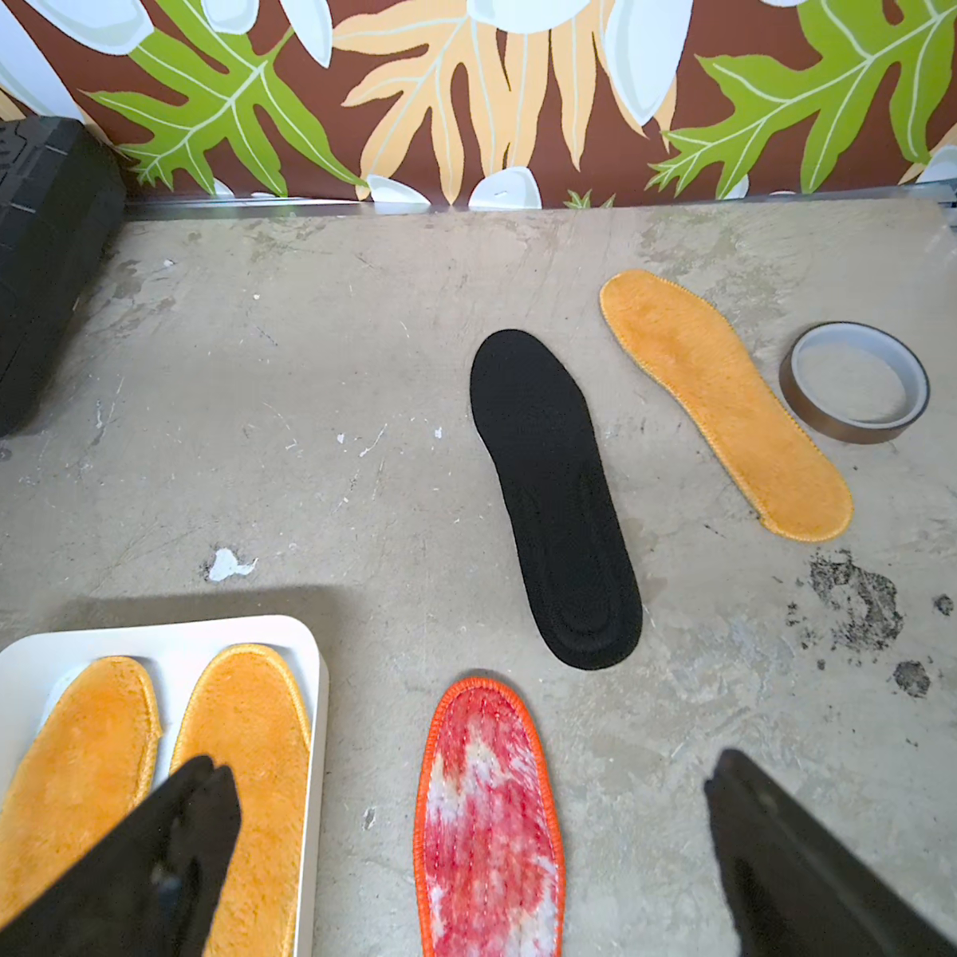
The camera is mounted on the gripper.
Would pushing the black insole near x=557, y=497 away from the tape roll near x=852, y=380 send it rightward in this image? no
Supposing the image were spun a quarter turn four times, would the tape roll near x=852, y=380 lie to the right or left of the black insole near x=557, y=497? right
